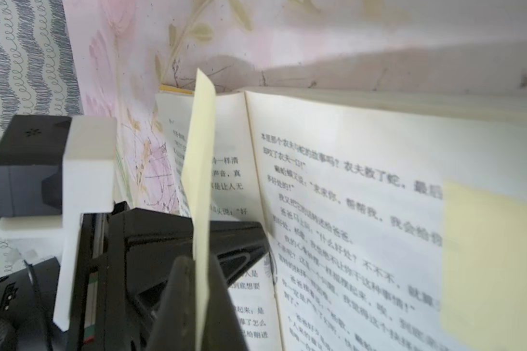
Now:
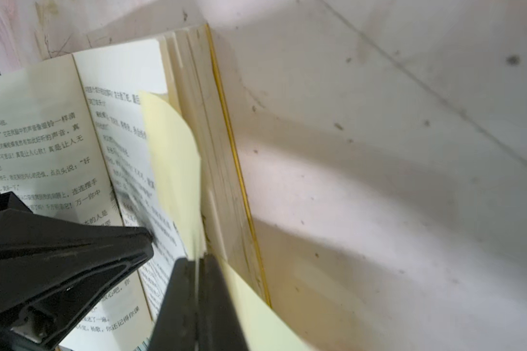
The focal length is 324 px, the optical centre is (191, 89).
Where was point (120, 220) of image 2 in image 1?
[272, 288]
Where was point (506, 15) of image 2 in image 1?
out of view
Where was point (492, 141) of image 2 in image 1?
out of view
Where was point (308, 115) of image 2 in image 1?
out of view
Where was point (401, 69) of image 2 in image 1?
out of view
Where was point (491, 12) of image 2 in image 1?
out of view
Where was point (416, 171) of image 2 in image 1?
out of view
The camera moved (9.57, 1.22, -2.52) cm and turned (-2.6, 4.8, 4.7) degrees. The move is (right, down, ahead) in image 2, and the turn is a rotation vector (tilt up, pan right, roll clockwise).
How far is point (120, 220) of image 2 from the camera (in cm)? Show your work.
In image 1: (272, 288)
Lens distortion: small, but non-square pixels can throw off triangulation
Estimated depth: about 23.7 cm
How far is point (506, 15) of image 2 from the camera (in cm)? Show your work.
In image 1: out of view, so can't triangulate
Estimated depth: about 6.1 cm
